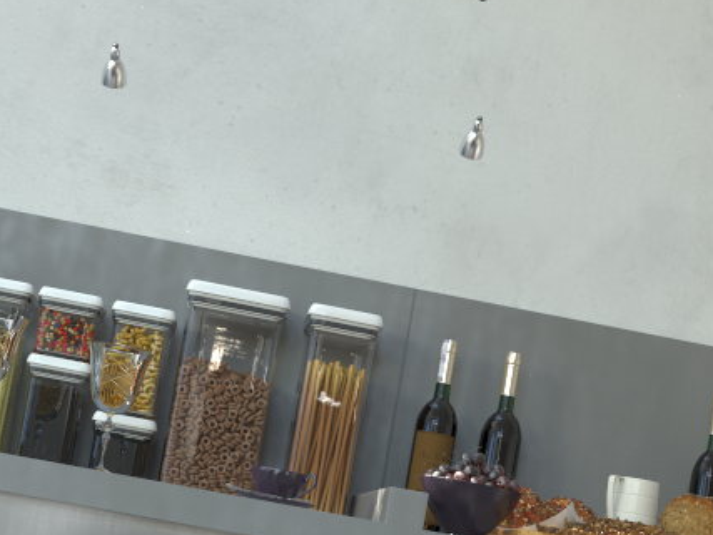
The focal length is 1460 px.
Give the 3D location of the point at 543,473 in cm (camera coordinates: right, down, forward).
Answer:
(33, 36, 254)

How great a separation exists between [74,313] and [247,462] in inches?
14.5

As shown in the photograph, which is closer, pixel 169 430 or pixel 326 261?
pixel 169 430

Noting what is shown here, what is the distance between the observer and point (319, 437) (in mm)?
2397

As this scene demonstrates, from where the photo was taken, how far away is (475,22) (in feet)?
8.82

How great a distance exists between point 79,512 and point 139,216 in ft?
2.48

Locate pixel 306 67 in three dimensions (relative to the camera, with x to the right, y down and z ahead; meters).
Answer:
(-0.08, -0.34, 2.64)

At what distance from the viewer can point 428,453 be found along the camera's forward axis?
2.44 meters

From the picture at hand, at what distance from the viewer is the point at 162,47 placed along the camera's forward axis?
2.62 m

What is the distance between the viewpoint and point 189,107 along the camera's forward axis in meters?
2.61

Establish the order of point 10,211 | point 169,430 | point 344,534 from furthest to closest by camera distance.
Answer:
1. point 10,211
2. point 169,430
3. point 344,534

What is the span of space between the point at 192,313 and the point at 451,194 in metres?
0.53

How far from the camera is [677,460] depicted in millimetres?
2573

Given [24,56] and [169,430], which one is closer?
[169,430]

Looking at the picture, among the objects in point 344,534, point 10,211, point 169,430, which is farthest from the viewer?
point 10,211

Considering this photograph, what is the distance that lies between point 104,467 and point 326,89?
783 mm

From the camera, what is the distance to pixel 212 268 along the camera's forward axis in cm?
255

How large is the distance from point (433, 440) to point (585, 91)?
0.70m

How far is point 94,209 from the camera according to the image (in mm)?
2561

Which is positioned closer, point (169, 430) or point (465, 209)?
point (169, 430)

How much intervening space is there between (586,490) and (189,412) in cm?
71

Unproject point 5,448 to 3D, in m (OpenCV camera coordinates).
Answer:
(-0.58, 0.30, 2.39)

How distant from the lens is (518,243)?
103 inches
